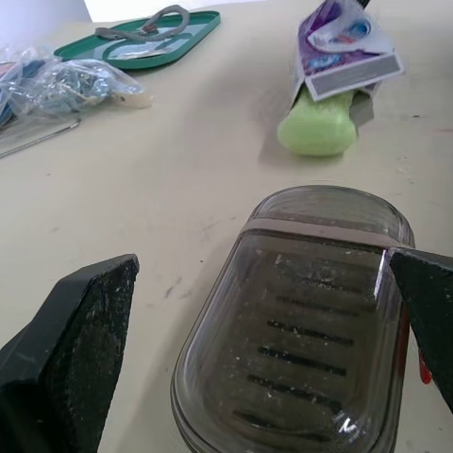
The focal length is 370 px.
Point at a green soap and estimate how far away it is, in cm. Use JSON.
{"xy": [317, 127], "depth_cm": 22.0}
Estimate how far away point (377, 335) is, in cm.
10.7
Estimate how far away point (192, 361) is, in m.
0.113
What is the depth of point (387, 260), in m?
0.109
